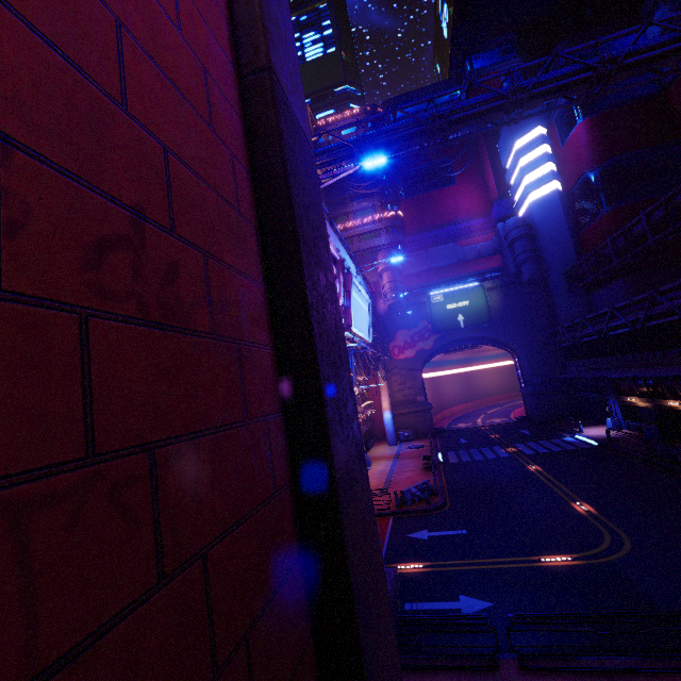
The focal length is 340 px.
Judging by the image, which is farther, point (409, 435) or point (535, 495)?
point (409, 435)

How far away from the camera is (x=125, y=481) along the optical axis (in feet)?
3.93

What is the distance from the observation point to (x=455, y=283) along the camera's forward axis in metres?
48.4

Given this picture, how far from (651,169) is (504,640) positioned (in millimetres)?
43672

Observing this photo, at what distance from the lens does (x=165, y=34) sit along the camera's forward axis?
2018mm

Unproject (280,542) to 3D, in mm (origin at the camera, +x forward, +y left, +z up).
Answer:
(2170, 383, -1285)

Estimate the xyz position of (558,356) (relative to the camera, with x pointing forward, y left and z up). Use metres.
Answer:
(42.19, -26.96, -2.04)

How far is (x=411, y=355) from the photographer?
46406 mm

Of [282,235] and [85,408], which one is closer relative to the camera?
[85,408]

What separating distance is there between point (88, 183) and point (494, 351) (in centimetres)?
8069

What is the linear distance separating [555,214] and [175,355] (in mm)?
50862

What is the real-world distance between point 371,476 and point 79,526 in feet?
100

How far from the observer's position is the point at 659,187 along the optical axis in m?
33.4

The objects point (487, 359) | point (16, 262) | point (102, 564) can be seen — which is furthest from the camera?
point (487, 359)

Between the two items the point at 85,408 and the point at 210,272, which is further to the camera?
the point at 210,272

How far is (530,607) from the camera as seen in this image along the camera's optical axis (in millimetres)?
10852

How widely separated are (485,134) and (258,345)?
64243 millimetres

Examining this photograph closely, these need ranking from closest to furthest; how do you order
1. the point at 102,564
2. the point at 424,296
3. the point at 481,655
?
the point at 102,564, the point at 481,655, the point at 424,296

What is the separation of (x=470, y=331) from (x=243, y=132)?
4574 centimetres

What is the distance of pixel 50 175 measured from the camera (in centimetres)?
115

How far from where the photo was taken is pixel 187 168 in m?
1.97

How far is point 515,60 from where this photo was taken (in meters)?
53.3

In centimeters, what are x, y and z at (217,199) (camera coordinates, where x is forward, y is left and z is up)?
(224, 81, 93)
